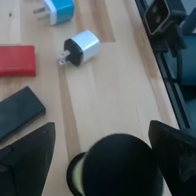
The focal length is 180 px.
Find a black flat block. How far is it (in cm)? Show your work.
Pixel: (9, 114)
Edge pixels: (0, 102), (19, 129)
Apparent span = √((19 - 0)² + (129 - 102)²) = 33 px
Physical span ≈ 3.4 cm
Distance from the camera = focal length × physical span / apparent span = 180 × 3.4 / 33 = 18.5 cm
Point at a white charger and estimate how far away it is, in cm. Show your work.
Pixel: (82, 46)
Edge pixels: (57, 60), (98, 40)
Apparent span = √((98 - 57)² + (60 - 40)²) = 46 px
Physical span ≈ 5.4 cm
Distance from the camera = focal length × physical span / apparent span = 180 × 5.4 / 46 = 21.1 cm
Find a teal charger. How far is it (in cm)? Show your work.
Pixel: (58, 8)
Edge pixels: (33, 11), (73, 11)
Apparent span = 73 - 33 = 40 px
Physical span ≈ 5.4 cm
Distance from the camera = focal length × physical span / apparent span = 180 × 5.4 / 40 = 24.3 cm
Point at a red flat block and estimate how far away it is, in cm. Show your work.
Pixel: (5, 60)
Edge pixels: (6, 45), (6, 76)
Apparent span = 76 - 45 = 31 px
Physical span ≈ 3.6 cm
Distance from the camera = focal length × physical span / apparent span = 180 × 3.6 / 31 = 20.9 cm
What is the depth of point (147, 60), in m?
0.26
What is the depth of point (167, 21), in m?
0.23
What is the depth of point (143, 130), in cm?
21.4
